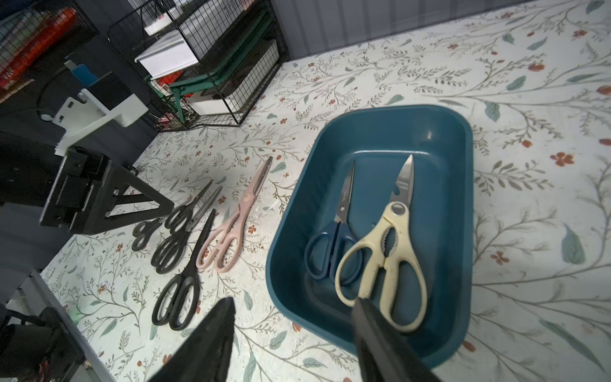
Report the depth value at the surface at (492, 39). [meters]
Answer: 0.352 m.
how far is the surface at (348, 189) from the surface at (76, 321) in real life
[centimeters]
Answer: 52.6 cm.
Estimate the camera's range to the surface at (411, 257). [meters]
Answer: 0.217 m.
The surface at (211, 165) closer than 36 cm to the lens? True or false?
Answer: False.
